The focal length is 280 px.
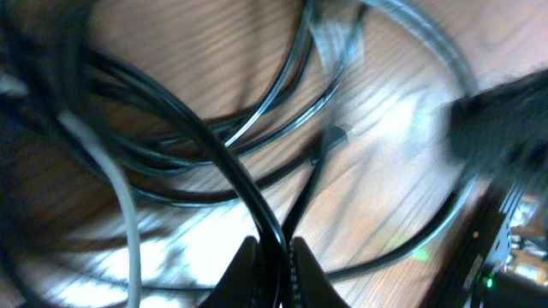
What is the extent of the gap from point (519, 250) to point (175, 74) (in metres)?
0.439

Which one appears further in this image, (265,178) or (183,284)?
(265,178)

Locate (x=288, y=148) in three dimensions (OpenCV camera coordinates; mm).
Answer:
(7, -3, 150)

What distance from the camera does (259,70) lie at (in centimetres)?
13.4

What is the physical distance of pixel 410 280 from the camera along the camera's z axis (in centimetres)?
25.7

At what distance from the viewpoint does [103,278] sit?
102mm

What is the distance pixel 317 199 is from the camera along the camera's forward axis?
0.550ft

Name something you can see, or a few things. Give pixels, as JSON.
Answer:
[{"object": "black cables", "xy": [214, 150]}]

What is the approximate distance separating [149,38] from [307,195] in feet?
0.364

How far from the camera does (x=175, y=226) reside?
0.382 feet

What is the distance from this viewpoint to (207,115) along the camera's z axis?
12.0 centimetres

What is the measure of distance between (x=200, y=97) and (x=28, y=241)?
3.00 inches

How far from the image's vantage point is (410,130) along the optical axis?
0.229 meters

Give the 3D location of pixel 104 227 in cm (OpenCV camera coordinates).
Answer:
(-6.2, 2.6, 10.0)

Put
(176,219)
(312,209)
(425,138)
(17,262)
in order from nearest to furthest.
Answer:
1. (17,262)
2. (176,219)
3. (312,209)
4. (425,138)

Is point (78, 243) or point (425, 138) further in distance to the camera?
point (425, 138)

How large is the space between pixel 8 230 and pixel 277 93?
4.52 inches

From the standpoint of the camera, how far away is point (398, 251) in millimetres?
237
